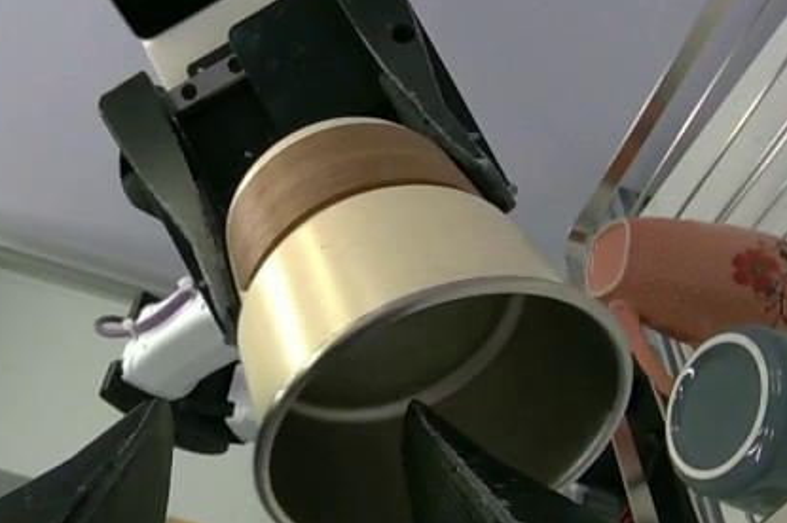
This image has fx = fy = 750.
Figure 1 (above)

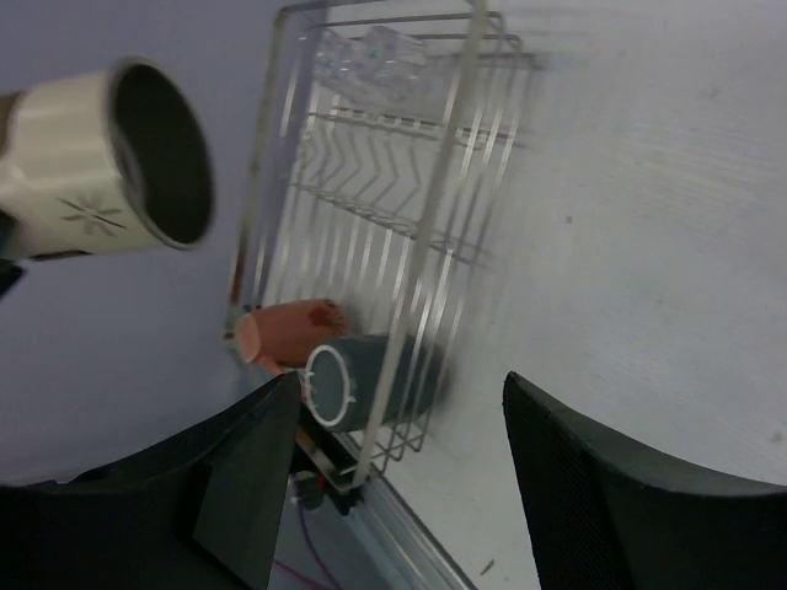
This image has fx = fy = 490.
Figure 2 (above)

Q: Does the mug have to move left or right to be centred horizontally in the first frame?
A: left
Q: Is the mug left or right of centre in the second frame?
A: left
